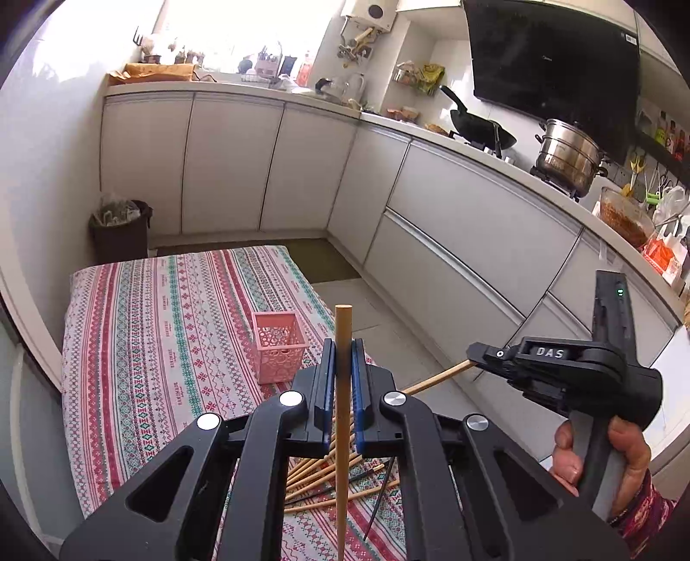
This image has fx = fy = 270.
- Compute the depth of the spot at pixel (268,64) in camera coordinates. Reply in plain English.
- The camera is separated from the spot at pixel (268,64) by 1109 mm.
- What's the z-distance of the patterned tablecloth @ (151,345) from the camera? Reply in plain English. It may not be in the frame, in which case answer 'null'.
- Relative to the camera, the patterned tablecloth @ (151,345) sits at a depth of 366 mm.
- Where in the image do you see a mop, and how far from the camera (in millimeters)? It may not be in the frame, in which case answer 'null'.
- null
- Does the spot at pixel (424,341) or the wooden chopstick @ (344,414) sit farther from the camera? Reply in plain English. It may not be in the frame, in which case answer 'null'.
- Of the spot at pixel (424,341) and the wooden chopstick @ (344,414), the more distant from the viewpoint is the spot at pixel (424,341).
- Taking 1800 mm as the threshold, is the black wok beyond it from the camera? (Y/N)
It may not be in the frame, in which case answer 'null'.
- N
- What's the distance from my viewpoint to the dark bin? Reply in plain English. It may not be in the frame, in which case answer 'null'.
- The depth of the dark bin is 652 mm.
